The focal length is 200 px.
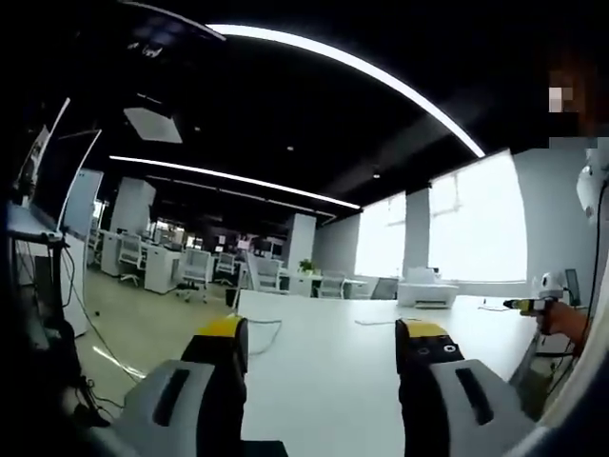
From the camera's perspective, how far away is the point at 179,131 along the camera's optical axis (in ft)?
7.338

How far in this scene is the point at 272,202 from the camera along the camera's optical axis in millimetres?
5614

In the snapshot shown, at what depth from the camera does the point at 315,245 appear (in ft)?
24.523

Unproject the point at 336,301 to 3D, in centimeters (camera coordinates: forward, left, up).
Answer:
(123.7, -11.7, -47.8)

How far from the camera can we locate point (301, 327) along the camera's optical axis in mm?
597

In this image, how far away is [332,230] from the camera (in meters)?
6.510

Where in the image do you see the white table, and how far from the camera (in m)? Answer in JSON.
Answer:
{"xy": [324, 381], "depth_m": 0.269}

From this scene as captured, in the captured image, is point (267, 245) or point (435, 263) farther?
point (267, 245)

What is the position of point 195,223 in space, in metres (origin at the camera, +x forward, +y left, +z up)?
(3.597, 2.551, 0.093)

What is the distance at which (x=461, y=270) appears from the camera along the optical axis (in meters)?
2.361

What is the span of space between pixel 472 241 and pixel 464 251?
0.200 meters

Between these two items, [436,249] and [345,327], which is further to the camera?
[436,249]

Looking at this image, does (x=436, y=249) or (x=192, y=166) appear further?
(x=192, y=166)

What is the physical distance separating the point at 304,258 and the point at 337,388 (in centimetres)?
595.4

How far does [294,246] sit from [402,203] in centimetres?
344.0

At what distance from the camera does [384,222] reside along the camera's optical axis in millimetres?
4366

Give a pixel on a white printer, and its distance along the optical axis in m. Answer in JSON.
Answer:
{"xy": [426, 291], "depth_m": 1.155}

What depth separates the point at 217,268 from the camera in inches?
194.27

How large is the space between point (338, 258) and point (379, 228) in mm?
1834
